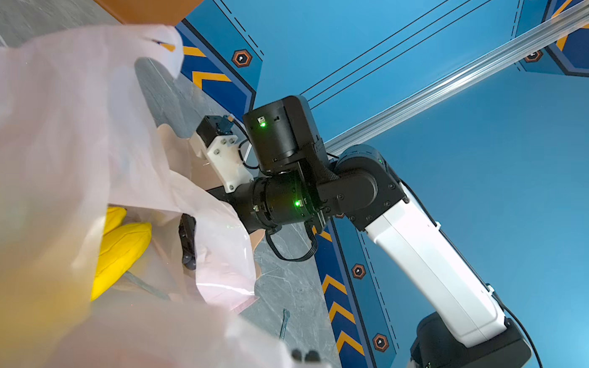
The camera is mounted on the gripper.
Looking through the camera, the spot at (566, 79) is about 28.9 in away.
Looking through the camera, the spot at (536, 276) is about 25.1 in away.
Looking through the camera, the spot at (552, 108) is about 28.7 in away.
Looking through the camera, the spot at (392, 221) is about 10.9 in away.
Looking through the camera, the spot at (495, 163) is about 30.0 in away.
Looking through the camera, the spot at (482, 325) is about 11.3 in away.
